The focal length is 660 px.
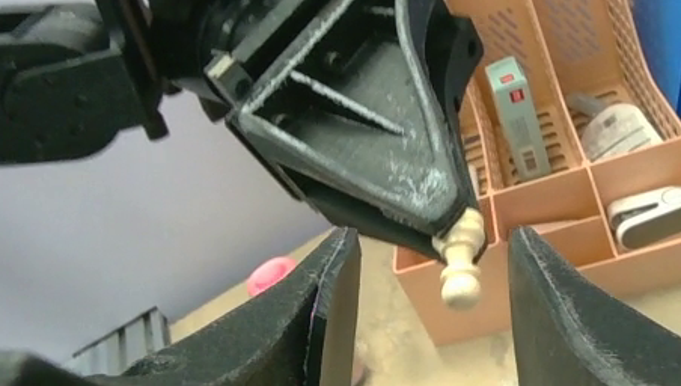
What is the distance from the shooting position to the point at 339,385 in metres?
0.115

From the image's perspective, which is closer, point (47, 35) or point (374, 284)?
point (47, 35)

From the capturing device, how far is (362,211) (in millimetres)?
222

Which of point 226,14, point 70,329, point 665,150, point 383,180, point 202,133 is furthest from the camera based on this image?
point 70,329

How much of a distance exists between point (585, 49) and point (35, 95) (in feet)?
1.884

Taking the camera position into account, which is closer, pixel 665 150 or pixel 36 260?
pixel 665 150

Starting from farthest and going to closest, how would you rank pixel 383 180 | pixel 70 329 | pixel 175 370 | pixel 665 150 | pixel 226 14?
pixel 70 329 > pixel 665 150 > pixel 226 14 > pixel 383 180 > pixel 175 370

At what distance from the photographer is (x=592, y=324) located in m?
0.085

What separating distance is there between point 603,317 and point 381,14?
170mm

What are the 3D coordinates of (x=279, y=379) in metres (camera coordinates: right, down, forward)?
(-0.006, 0.020, 0.074)

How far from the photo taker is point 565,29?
684mm

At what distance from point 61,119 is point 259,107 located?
0.121 meters

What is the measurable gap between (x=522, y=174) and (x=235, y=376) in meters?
0.610

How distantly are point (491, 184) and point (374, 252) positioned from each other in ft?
0.574

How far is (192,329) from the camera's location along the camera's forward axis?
0.717 metres

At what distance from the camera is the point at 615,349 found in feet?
0.248

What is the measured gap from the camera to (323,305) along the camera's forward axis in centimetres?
10.0

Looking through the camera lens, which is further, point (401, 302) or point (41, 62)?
point (401, 302)

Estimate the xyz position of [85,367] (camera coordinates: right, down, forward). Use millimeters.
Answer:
(-267, 184, 747)

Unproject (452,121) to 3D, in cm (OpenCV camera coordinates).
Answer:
(4.1, -2.6, 23.6)

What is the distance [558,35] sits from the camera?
2.264ft

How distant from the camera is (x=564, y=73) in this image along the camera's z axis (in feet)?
2.335

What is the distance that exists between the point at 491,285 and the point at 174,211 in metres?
0.377
